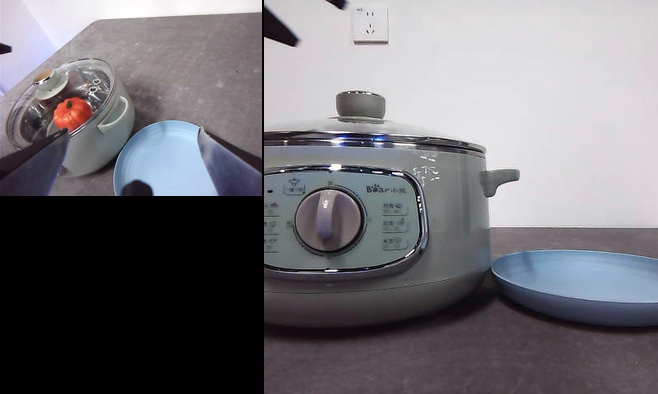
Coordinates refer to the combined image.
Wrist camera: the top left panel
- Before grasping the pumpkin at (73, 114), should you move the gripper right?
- no
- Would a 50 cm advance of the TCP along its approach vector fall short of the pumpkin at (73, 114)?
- no
